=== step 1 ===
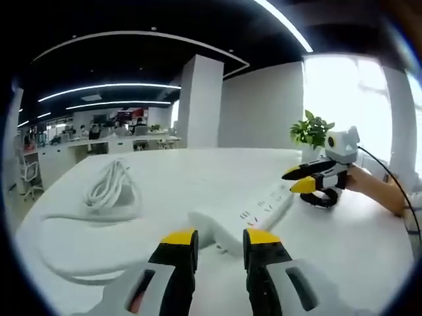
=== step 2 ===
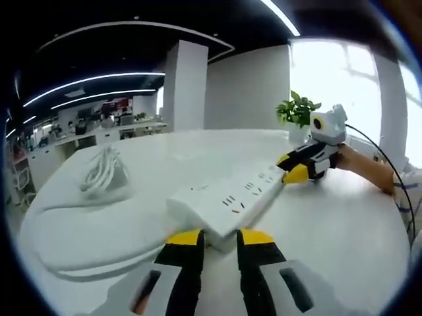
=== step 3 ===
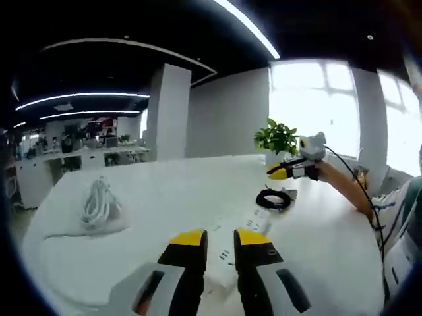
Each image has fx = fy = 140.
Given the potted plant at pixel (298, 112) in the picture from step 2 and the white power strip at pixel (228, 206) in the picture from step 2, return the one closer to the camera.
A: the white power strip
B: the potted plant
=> A: the white power strip
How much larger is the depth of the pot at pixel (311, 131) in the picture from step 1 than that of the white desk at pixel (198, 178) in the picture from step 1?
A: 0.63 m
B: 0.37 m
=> B: 0.37 m
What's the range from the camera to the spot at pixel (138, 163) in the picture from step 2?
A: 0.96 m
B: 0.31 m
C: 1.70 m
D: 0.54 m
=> B: 0.31 m
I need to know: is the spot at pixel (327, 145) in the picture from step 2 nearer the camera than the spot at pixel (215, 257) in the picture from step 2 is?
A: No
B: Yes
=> A: No
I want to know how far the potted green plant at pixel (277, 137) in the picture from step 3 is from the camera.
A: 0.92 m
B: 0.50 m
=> A: 0.92 m
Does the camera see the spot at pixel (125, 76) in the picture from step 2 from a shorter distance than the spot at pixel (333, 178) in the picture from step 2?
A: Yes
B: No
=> B: No
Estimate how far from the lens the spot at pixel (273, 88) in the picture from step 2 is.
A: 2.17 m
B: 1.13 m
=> A: 2.17 m
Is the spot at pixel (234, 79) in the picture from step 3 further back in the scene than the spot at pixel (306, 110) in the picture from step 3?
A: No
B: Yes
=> B: Yes
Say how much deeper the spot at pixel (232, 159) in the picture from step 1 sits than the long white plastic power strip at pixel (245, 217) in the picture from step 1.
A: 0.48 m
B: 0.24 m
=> A: 0.48 m
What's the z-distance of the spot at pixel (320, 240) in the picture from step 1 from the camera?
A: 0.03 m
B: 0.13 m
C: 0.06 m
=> B: 0.13 m
